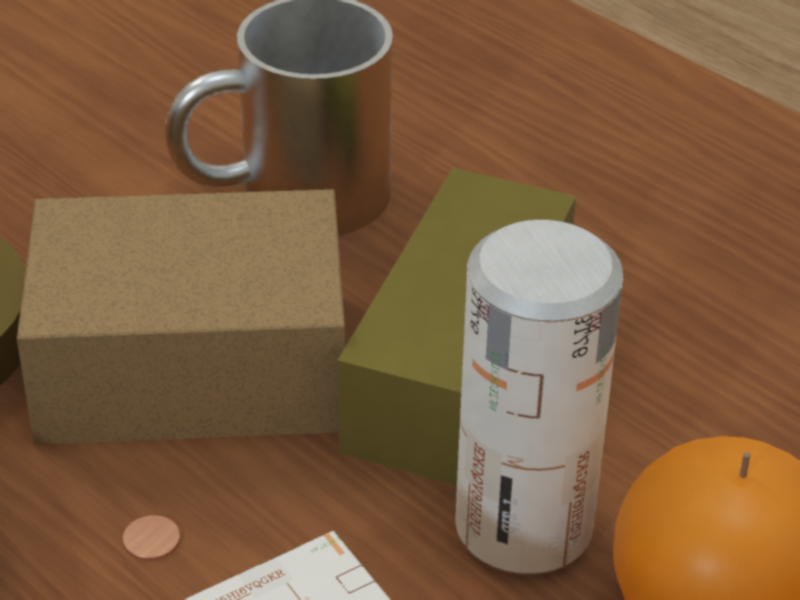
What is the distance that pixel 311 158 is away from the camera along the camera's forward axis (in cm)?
82.1

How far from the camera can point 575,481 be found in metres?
0.664

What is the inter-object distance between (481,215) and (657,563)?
0.206 meters

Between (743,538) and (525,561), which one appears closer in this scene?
(743,538)

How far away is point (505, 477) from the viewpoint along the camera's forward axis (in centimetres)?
65.9

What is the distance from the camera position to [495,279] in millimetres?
618

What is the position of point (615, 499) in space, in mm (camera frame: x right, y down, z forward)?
(85, 79, 726)

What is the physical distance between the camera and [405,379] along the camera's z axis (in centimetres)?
70.4

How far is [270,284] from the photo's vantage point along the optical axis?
73.2 centimetres

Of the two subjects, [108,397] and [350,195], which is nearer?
[108,397]

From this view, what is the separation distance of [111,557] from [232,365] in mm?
88

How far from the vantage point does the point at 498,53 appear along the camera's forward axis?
0.971 meters

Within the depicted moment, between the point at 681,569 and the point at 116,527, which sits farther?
the point at 116,527

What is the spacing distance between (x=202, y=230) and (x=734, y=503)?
0.256 metres

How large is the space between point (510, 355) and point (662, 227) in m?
0.257

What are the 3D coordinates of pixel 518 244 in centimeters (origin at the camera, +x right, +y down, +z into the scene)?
(4.1, -1.9, 63.2)

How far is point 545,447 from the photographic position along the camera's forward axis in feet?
2.121
